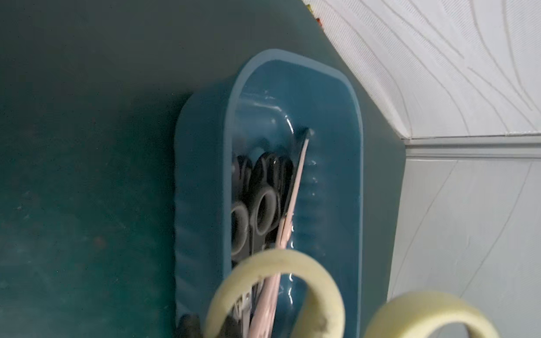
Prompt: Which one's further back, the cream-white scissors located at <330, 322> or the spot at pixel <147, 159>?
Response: That would be the spot at pixel <147, 159>.

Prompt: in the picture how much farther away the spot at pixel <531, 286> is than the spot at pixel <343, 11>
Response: Estimated 193 mm.

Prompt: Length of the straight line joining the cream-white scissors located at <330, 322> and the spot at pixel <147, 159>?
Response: Looks like 129 mm.

